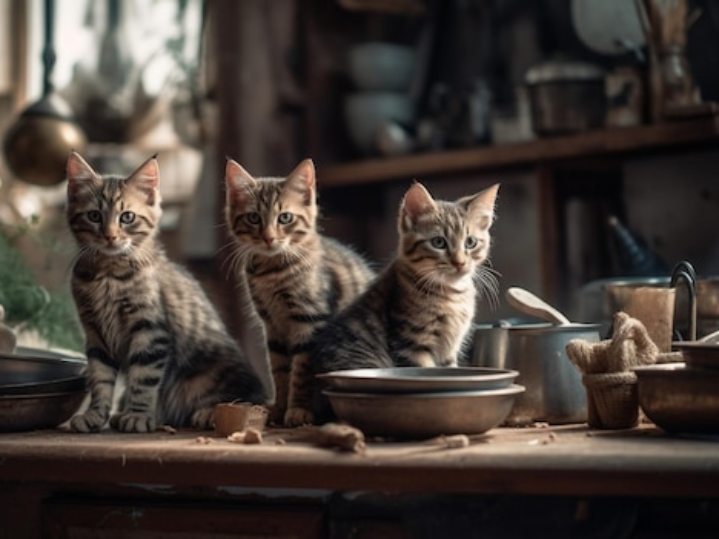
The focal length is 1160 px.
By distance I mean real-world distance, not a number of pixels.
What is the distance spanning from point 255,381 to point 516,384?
0.55m

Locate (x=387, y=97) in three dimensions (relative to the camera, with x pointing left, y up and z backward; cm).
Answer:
(-9, 55, -371)

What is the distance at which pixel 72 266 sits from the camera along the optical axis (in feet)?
7.62

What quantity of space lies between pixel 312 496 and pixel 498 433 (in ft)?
1.18

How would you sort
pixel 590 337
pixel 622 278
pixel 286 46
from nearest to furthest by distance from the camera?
pixel 590 337
pixel 622 278
pixel 286 46

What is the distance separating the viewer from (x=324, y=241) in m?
2.44

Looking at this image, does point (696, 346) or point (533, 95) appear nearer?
point (696, 346)

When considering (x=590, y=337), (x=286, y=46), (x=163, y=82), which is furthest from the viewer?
(x=163, y=82)

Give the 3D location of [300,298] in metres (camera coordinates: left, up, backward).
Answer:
(0.12, -0.06, -2.26)

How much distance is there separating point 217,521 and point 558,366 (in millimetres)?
718

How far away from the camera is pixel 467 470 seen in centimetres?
170

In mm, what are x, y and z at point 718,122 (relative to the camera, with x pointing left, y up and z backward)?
(-828, 341, -2713)

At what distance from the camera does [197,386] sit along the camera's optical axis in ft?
7.56

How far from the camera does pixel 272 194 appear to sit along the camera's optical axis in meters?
2.24

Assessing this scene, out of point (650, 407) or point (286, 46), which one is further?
point (286, 46)

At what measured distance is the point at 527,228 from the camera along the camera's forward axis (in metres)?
3.69

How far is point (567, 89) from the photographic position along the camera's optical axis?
306 cm

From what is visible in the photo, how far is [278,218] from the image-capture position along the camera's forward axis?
2240mm

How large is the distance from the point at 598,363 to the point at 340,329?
0.48 meters

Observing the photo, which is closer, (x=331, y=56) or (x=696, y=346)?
(x=696, y=346)

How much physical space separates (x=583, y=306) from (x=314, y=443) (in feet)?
3.46

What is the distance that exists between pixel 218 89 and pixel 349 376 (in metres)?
2.08

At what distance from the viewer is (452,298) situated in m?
2.24
